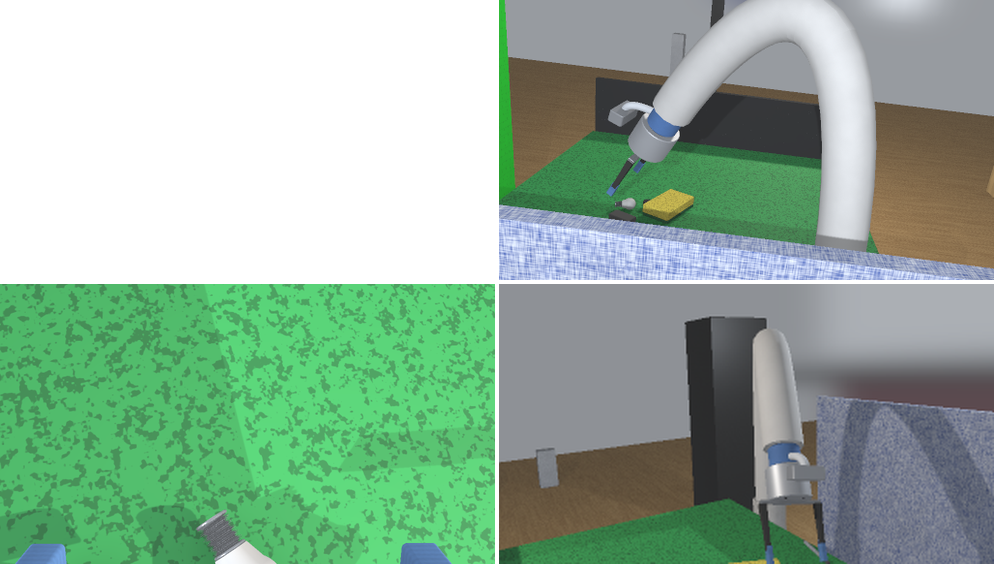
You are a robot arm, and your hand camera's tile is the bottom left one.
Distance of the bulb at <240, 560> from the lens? 6.9 inches
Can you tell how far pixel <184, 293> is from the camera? 8.9 inches
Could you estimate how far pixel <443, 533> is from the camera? 8.3 inches
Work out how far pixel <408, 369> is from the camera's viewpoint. 9.2 inches
